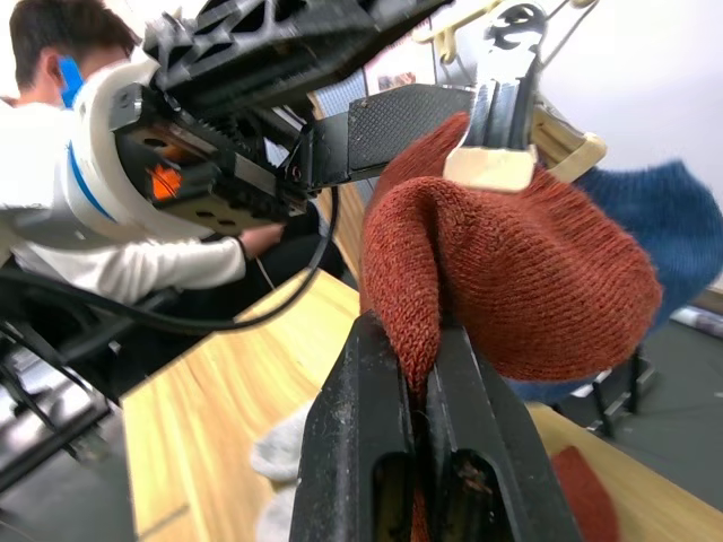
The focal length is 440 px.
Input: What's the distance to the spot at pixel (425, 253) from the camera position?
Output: 7.8 cm.
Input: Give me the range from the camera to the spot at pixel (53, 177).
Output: 16.6 cm.
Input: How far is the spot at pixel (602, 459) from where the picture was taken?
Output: 29.7 cm.
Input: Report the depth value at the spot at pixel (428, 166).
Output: 11.6 cm.
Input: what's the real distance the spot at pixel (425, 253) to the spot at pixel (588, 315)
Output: 3.4 cm.
